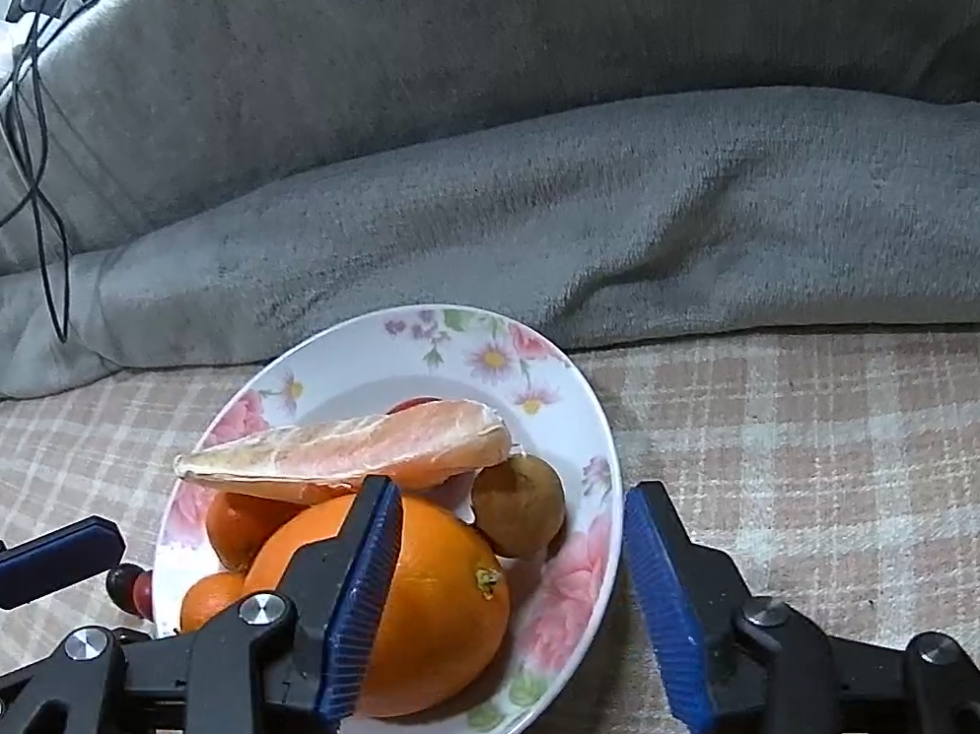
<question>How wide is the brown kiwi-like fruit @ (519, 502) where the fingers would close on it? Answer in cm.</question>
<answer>2.6 cm</answer>
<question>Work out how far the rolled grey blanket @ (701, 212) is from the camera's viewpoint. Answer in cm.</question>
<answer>20.0 cm</answer>
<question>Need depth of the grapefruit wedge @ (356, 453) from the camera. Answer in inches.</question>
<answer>6.5 in</answer>
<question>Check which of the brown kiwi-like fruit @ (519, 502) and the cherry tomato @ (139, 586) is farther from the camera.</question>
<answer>The cherry tomato</answer>
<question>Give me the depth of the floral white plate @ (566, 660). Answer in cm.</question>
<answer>13.6 cm</answer>
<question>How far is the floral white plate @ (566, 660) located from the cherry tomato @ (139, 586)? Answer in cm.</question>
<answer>18.3 cm</answer>
